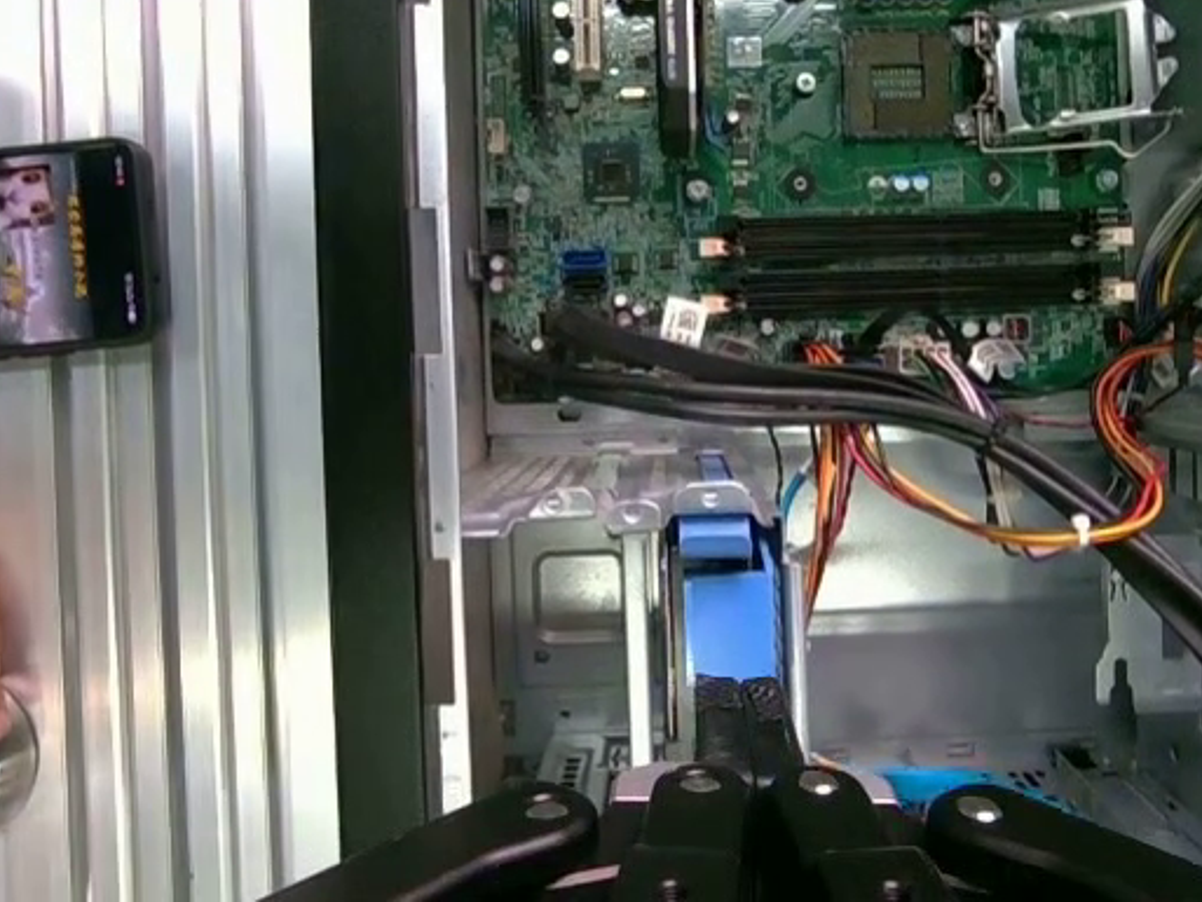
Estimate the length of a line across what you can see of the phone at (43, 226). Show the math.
Physical size ≈ 8.0 cm
Edge pixels: (36, 143), (55, 351)
Size in the image = √((55 − 36)² + (351 − 143)²) = 209 px
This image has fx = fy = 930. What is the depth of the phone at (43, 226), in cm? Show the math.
Distance from the camera = focal length × physical size / size in the image = 930 × 8.0 / 209 = 35.6 cm
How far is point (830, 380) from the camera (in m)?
0.289
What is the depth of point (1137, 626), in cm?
31.3
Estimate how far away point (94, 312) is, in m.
0.351
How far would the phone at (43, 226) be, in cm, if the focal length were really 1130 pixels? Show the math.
Distance from the camera = focal length × physical size / size in the image = 1130 × 8.0 / 209 = 43.3 cm
